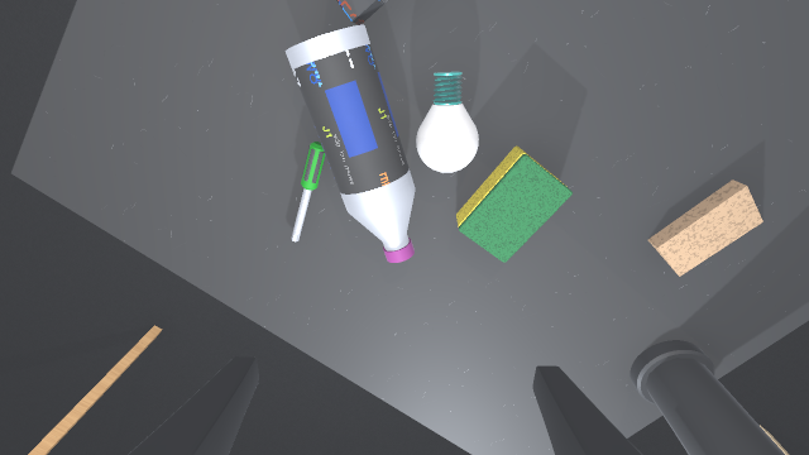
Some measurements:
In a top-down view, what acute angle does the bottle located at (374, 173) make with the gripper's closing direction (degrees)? 71
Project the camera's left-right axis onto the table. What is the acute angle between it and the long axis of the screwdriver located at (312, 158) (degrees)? 71
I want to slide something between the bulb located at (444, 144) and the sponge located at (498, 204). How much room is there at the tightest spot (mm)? 32
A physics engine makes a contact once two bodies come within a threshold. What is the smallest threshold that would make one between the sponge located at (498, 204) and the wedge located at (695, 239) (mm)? 122
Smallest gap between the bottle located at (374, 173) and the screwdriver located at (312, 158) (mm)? 11
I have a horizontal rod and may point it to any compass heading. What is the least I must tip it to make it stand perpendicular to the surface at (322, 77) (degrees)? 81
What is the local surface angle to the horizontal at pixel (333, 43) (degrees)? 19
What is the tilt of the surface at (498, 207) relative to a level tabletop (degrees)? 0
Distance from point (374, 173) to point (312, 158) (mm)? 83
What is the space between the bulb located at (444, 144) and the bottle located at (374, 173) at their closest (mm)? 12
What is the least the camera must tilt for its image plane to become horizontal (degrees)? 24
